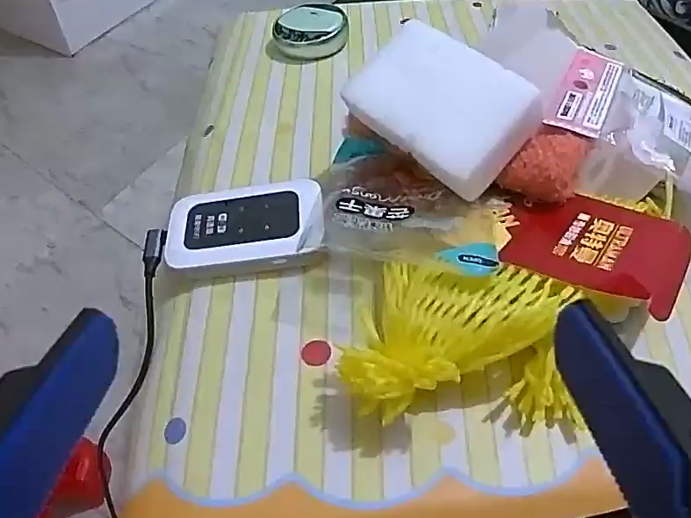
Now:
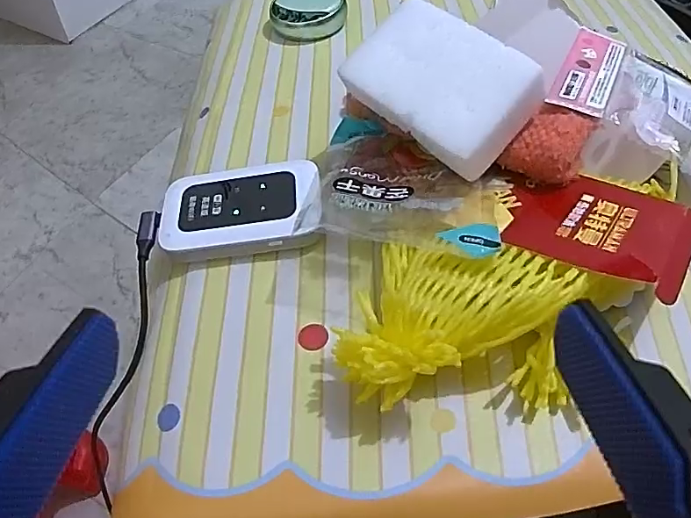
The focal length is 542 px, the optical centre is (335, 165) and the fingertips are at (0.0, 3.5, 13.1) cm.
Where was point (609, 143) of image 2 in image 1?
[605, 162]
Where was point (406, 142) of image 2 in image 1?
[407, 163]
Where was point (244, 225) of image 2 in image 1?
[248, 243]
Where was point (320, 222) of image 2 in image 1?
[322, 241]
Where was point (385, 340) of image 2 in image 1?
[387, 356]
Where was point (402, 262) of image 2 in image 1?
[403, 281]
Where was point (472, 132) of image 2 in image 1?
[471, 153]
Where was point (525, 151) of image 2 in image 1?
[523, 171]
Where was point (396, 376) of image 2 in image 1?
[397, 391]
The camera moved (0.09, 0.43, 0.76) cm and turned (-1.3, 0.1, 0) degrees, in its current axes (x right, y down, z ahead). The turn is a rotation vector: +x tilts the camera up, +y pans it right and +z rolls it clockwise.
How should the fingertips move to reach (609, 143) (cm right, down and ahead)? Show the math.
Same point in image 1: (605, 162)
Lens distortion: too large to triangulate
Estimated depth ~ 28.0 cm
Right of the camera ~ 15.6 cm
Down from the camera ~ -1.3 cm
Offset = (right, down, depth) - fingertips = (15.6, -1.3, 28.0) - (0.0, 3.5, 13.1) = (15.6, -4.8, 14.9) cm
Would the fingertips close on that exact spot? no
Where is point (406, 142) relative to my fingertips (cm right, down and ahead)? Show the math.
Same point in image 1: (407, 163)
Lens distortion: small
Corrected for the turn = (407, 163) rotated by (1.3, -0.1, 0) degrees = (406, 151)
Shift in y = 151 - 142 = 9 px, too small to triangulate
Estimated depth ~ 32.9 cm
Right of the camera = (x - centre x) * depth / focal length = (406 - 335) * 32.9 / 542 = 4.3 cm
Down from the camera = (y - centre y) * depth / focal length = (142 - 165) * 32.9 / 542 = -1.4 cm
Offset = (right, down, depth) - fingertips = (4.3, -1.4, 32.9) - (0.0, 3.5, 13.1) = (4.3, -4.9, 19.8) cm
Would the fingertips close on that exact spot? no
